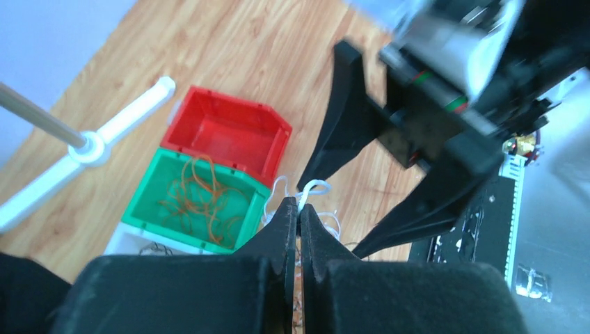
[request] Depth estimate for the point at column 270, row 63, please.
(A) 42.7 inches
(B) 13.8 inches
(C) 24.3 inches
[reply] C
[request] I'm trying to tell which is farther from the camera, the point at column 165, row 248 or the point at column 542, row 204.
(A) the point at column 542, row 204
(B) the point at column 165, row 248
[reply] A
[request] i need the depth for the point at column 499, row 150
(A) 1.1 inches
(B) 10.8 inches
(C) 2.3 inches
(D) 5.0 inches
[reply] D
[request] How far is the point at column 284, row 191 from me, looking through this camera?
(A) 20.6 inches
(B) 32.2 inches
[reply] A
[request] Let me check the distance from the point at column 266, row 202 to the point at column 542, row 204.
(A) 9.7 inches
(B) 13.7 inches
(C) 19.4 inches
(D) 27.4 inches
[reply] C
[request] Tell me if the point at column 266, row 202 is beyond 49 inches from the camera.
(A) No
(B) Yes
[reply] A
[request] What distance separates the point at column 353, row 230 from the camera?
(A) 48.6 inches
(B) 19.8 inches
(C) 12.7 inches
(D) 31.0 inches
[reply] B
